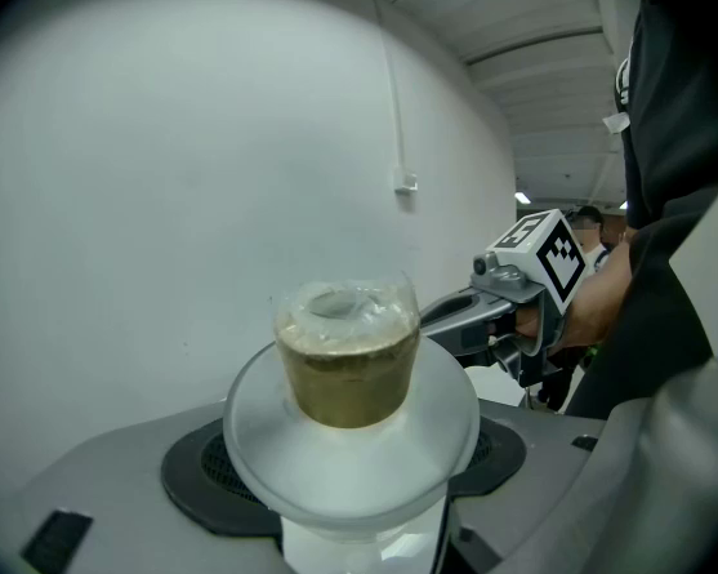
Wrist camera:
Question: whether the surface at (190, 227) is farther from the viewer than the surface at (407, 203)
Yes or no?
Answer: No.

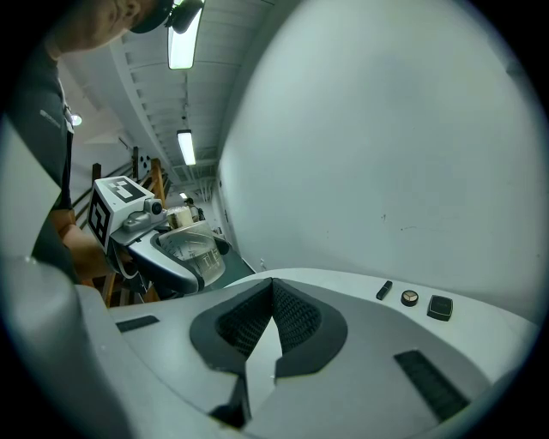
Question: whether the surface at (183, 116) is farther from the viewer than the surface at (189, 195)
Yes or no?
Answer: No.

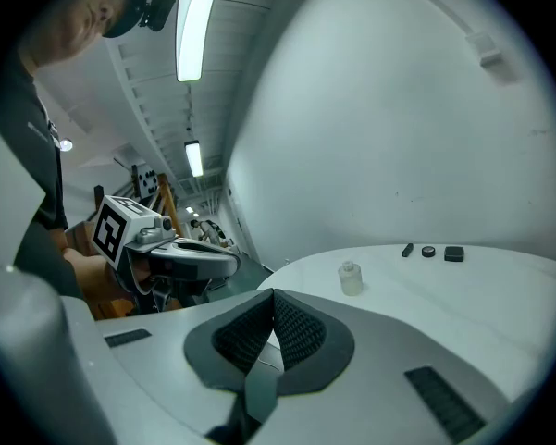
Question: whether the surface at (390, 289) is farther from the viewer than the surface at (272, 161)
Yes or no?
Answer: No.

